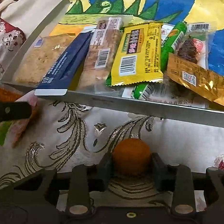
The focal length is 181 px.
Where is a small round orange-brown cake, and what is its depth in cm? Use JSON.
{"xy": [131, 159], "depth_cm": 12.4}
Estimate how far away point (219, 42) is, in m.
0.218
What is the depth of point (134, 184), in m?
0.143
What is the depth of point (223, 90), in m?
0.145
